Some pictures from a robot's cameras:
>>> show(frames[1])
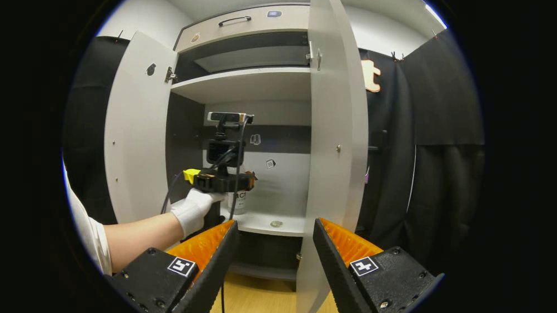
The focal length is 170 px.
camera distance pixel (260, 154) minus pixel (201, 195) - 41.3 cm
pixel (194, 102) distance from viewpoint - 63.6 cm
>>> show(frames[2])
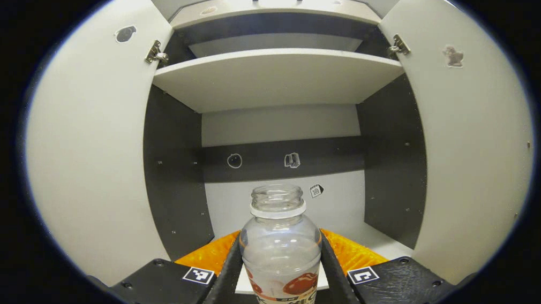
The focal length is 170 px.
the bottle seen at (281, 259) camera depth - 8.8 cm
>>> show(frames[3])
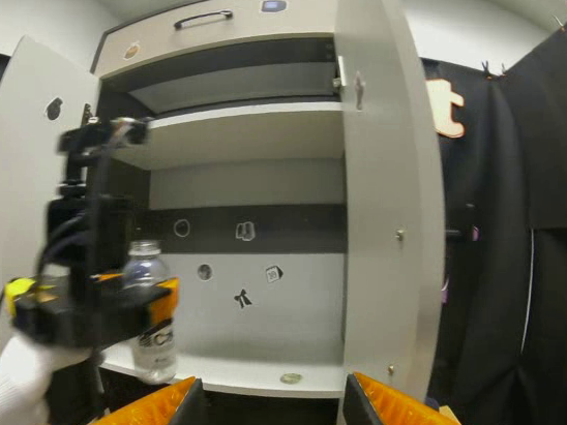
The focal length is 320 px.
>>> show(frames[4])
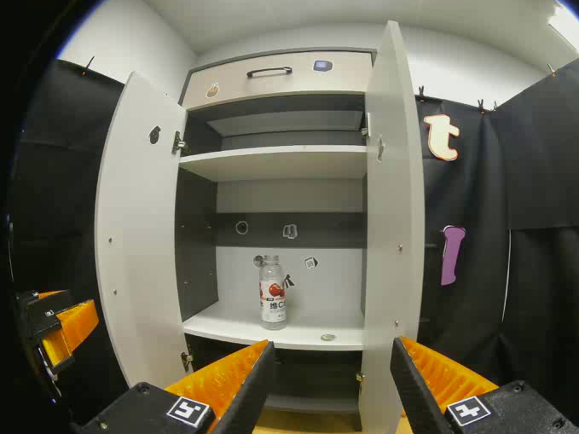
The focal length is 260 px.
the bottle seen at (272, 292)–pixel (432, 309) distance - 77.4 cm
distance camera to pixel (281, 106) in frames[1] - 67.7 cm
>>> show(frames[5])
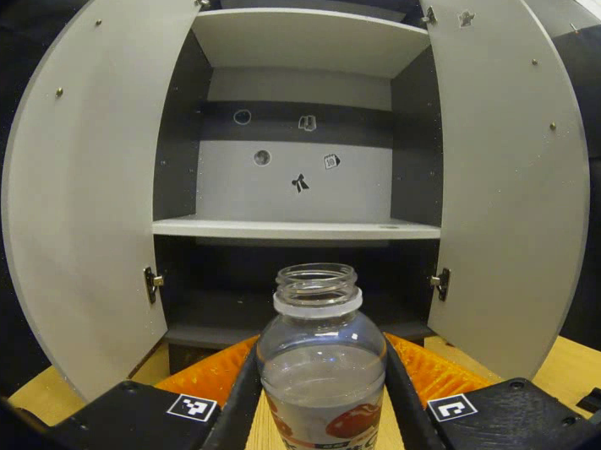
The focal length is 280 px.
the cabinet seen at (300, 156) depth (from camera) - 61.6 cm
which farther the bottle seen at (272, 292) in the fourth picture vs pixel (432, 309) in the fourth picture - pixel (432, 309) in the fourth picture
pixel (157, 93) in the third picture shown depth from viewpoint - 64.5 cm
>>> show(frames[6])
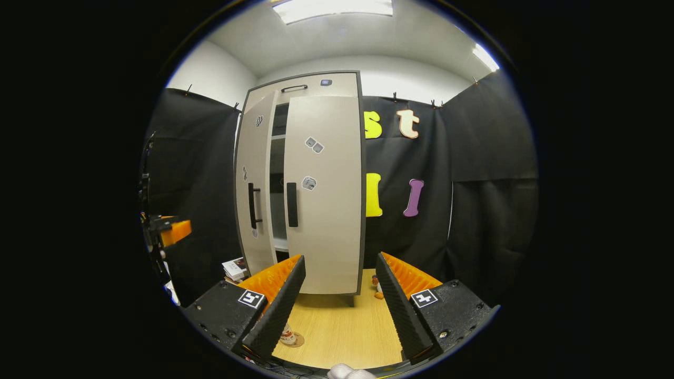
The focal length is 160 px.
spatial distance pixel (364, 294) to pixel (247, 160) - 84.3 cm
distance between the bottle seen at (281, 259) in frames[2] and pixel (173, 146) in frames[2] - 31.6 cm
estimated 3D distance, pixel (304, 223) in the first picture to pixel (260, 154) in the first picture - 37.3 cm
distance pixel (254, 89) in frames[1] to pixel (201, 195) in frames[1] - 41.7 cm
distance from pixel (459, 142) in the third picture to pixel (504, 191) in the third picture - 25.2 cm
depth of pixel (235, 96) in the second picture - 36.5 cm
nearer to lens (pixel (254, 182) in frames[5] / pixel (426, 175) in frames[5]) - pixel (426, 175) in frames[5]
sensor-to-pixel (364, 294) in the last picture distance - 65.1 cm
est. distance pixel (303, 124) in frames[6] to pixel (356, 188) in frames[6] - 29.6 cm
